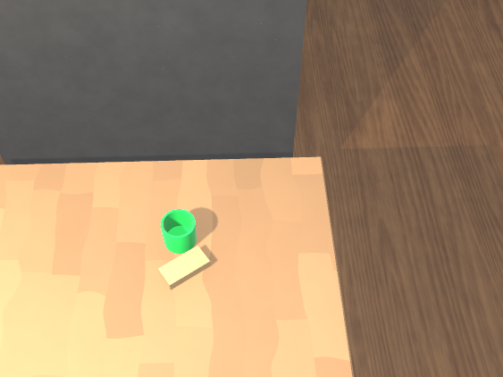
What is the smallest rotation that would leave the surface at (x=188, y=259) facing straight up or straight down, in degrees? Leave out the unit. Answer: 0
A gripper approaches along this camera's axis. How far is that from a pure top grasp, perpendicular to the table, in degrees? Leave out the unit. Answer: 38
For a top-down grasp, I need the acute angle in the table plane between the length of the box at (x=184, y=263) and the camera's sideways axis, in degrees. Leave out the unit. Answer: 36
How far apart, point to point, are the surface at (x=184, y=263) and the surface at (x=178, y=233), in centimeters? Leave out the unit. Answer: 5
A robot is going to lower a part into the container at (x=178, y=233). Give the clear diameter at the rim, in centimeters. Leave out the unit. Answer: 4
